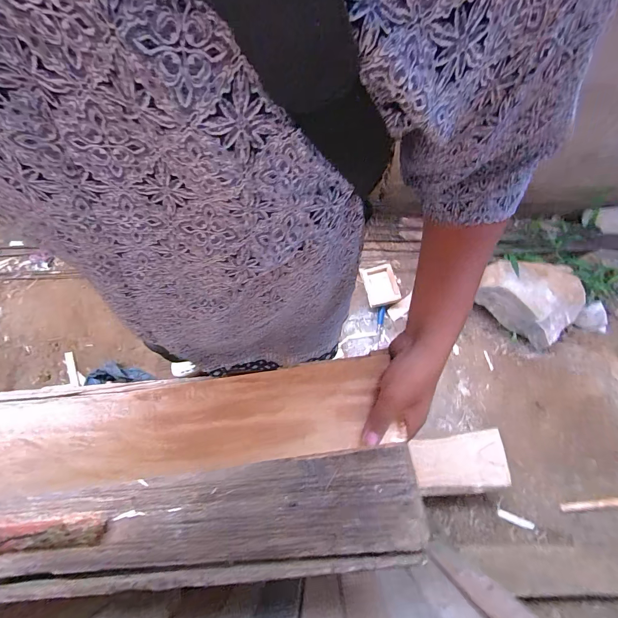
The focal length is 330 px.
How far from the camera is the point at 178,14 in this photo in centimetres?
12.1

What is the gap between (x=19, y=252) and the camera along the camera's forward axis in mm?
1525

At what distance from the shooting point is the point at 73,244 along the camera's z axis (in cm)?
21.7

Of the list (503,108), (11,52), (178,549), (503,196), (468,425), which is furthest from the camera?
(468,425)

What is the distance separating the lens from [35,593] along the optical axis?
0.547 meters

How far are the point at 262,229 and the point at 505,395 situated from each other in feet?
4.517

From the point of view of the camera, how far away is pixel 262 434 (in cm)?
36.3

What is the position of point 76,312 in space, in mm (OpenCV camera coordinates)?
(-927, 13, 1304)

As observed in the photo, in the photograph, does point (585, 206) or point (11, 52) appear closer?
point (11, 52)

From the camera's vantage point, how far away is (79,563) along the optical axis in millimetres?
557

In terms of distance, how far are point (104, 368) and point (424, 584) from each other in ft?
3.998

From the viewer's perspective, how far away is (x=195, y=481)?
0.591 meters

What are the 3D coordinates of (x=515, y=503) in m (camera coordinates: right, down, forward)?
(0.720, 0.678, 1.141)

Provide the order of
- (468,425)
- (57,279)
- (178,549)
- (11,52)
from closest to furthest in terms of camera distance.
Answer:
(11,52) < (178,549) < (468,425) < (57,279)

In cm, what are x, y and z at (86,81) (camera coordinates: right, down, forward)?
(-9.4, -9.6, 13.8)

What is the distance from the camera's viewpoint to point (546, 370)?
1225 millimetres

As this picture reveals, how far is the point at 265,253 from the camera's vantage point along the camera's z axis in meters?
0.220

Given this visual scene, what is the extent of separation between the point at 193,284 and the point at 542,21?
25.7cm

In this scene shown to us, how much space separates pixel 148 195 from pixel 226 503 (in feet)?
1.817

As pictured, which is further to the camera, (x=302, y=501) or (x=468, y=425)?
(x=468, y=425)

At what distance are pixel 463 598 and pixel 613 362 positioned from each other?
100.9 centimetres

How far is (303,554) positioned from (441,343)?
1.430 feet
